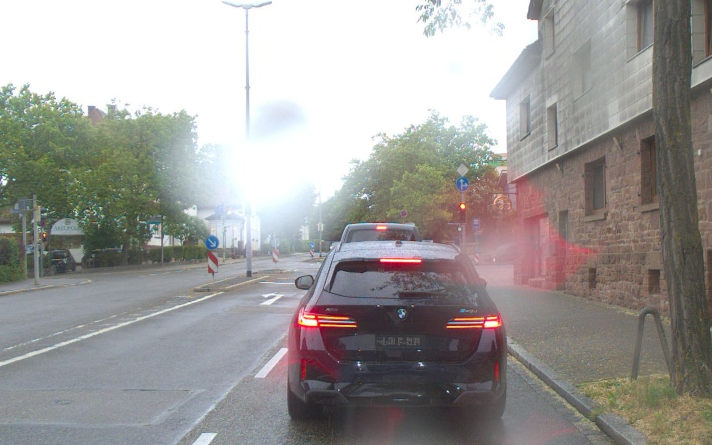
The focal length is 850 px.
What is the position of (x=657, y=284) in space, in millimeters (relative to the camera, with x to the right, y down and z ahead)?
(5627, 1104, 15555)

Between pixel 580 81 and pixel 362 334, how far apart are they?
15217 mm

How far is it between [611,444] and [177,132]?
5643cm

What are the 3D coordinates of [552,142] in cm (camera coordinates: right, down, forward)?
(529, -206, 2266)

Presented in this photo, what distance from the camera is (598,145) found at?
19.1 meters

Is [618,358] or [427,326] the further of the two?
[618,358]

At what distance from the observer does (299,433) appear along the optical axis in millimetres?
6477

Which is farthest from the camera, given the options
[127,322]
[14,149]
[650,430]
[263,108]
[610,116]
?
[14,149]

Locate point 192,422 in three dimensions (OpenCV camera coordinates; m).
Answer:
(-1.25, 1.45, 6.54)

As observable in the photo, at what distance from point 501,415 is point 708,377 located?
176cm

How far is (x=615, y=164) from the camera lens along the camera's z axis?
18.0 metres

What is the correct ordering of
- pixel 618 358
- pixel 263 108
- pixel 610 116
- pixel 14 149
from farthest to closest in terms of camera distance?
pixel 14 149, pixel 263 108, pixel 610 116, pixel 618 358

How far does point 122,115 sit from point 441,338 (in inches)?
2207

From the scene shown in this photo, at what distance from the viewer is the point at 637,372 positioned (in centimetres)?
835

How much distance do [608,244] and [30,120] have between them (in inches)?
1868

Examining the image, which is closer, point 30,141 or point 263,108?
point 263,108

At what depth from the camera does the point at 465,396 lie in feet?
21.5

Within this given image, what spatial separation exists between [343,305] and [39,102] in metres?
56.4

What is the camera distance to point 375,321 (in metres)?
6.59

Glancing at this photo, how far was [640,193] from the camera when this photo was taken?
53.8ft

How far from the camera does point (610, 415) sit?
696cm

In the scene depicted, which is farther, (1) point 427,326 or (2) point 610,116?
(2) point 610,116

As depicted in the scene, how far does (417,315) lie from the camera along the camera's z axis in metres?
6.55
